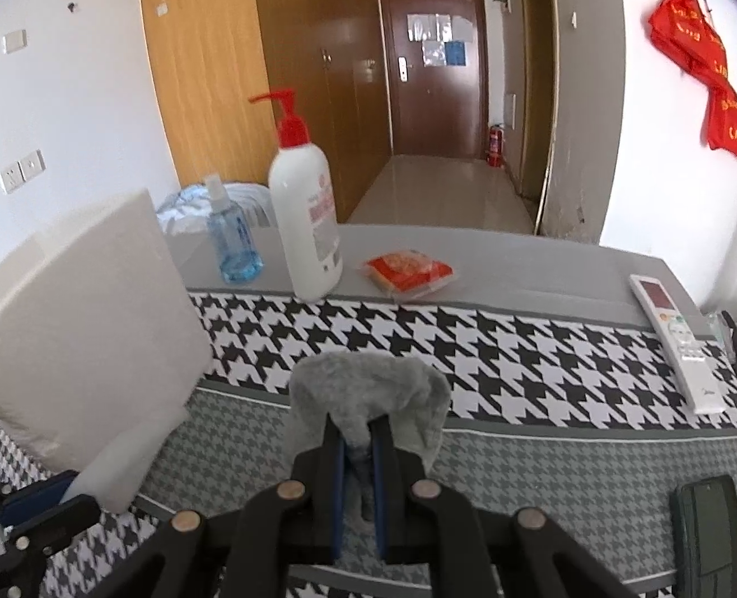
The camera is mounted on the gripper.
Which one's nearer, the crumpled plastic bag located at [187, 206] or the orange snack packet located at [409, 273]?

the orange snack packet

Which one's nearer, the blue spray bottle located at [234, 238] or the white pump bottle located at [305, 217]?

the white pump bottle

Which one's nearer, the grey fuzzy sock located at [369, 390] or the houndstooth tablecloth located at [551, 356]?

the grey fuzzy sock

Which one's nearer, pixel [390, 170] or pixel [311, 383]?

pixel [311, 383]

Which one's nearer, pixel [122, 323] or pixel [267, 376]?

pixel [122, 323]

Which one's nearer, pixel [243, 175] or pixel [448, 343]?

pixel [448, 343]

